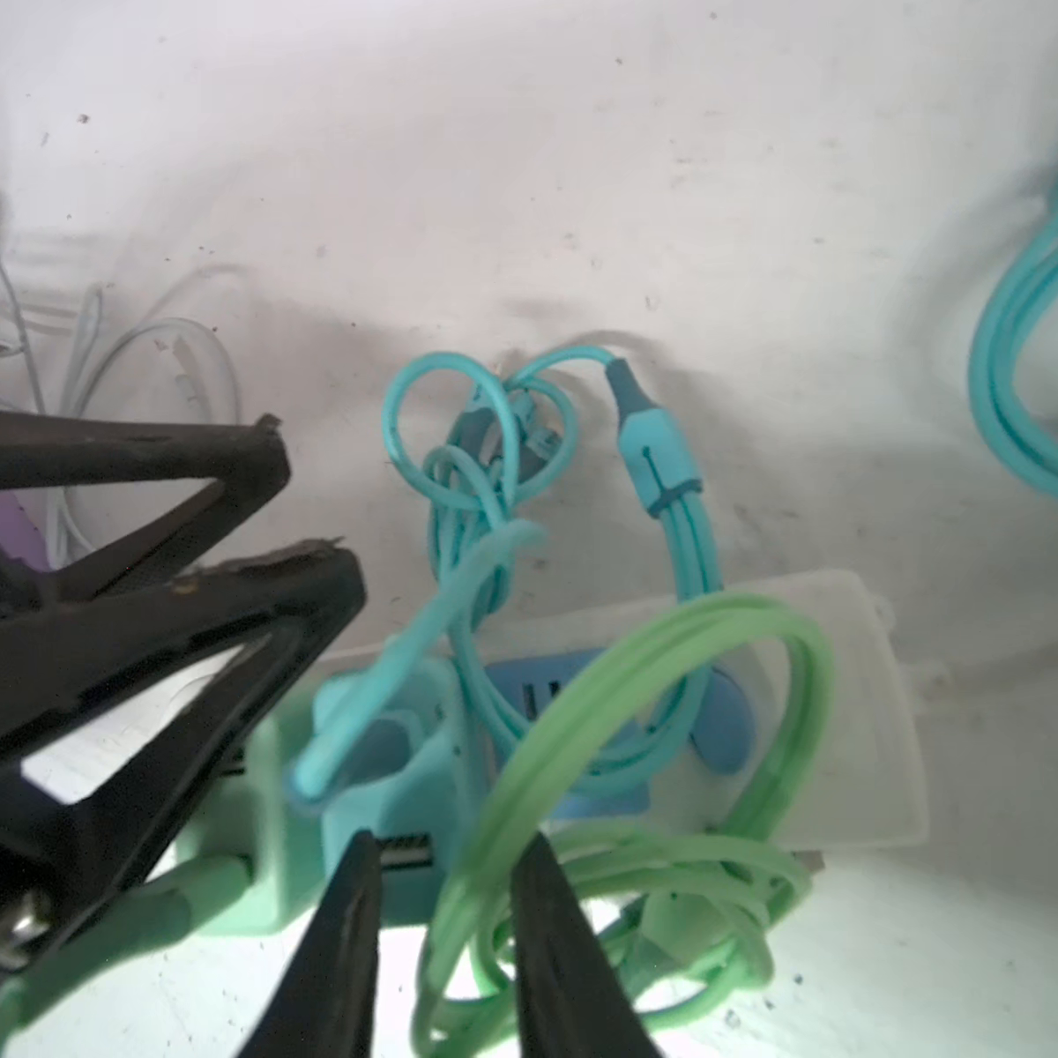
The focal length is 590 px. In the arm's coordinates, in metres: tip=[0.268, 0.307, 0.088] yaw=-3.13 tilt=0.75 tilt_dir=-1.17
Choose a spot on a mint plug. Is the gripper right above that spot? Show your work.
Mint plug: pixel (184, 904)
Spot straight below the gripper: (442, 858)
Error right in the picture ≈ -0.045 m
Error up in the picture ≈ -0.008 m
Picture right, in the arm's axes = (cos(yaw), sin(yaw)) = (cos(-3.13), sin(-3.13)) = (-1.000, -0.012)
Picture up, in the arm's axes = (-sin(yaw), cos(yaw)) = (0.012, -1.000)
Move = error right × picture right + error up × picture up = -0.045 × (-1.000, -0.012) + (-0.008) × (0.012, -1.000) = (0.045, 0.009) m
New position = tip + move = (0.268, 0.307) + (0.045, 0.009) = (0.313, 0.316) m
Length of the move = √(0.045² + 0.009²) = 0.046 m
Lined up (within 0.02 m)? 0.046 ≥ 0.02, so no
